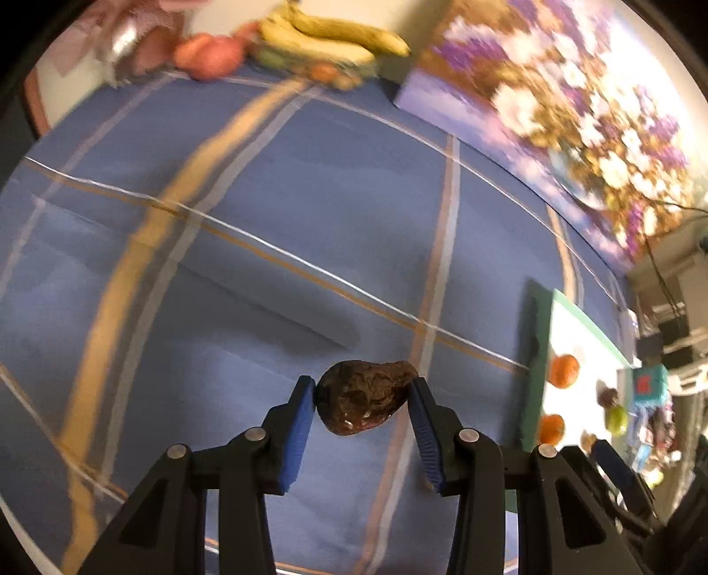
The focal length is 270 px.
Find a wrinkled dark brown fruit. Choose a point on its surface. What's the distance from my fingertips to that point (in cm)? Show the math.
Where the fingertips would meet: at (357, 381), depth ≈ 13.1 cm
Wrinkled dark brown fruit: at (357, 394), depth ≈ 10.2 cm
Ahead = object depth - fingertip depth = 10.2 - 13.1 = -2.9 cm
Right of the fingertips ≈ 0.0 cm
Down from the fingertips ≈ -0.3 cm
Total distance = sqrt(ahead^2 + right^2 + down^2) = sqrt((-2.9)^2 + 0.0^2 + (-0.3)^2) = 2.9 cm
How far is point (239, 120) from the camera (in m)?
0.21
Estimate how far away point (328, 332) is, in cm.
18.0
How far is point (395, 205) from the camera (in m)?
0.23
